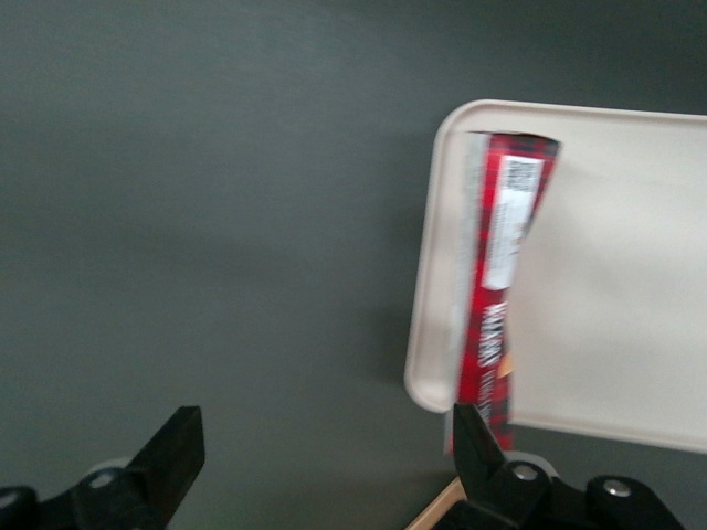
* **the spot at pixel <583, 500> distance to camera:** 9.8 centimetres
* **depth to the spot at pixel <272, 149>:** 34.4 centimetres
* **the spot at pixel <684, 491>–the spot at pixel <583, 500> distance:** 40.3 centimetres
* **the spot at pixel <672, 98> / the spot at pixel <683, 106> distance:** 0.9 centimetres
